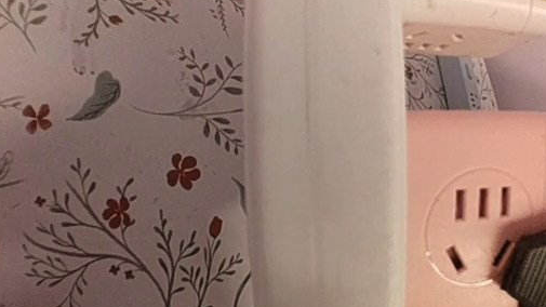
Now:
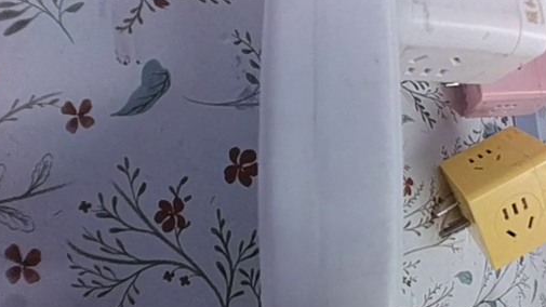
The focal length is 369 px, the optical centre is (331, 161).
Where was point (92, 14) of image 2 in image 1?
[53, 27]
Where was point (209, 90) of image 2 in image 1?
[155, 100]
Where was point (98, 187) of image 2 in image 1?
[53, 184]
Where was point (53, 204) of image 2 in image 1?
[11, 198]
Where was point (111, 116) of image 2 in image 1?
[67, 120]
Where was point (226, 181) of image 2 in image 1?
[168, 184]
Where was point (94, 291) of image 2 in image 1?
[46, 280]
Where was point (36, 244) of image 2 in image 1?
out of view
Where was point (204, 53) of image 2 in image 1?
[152, 67]
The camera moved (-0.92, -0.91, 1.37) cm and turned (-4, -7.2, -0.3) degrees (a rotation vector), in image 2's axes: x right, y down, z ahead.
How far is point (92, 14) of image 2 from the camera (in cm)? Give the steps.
In image 1: (53, 27)
Lens distortion: too large to triangulate
Depth ≈ 11.2 cm
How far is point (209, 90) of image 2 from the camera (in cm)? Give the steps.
In image 1: (155, 100)
Lens distortion: too large to triangulate
Depth ≈ 14.2 cm
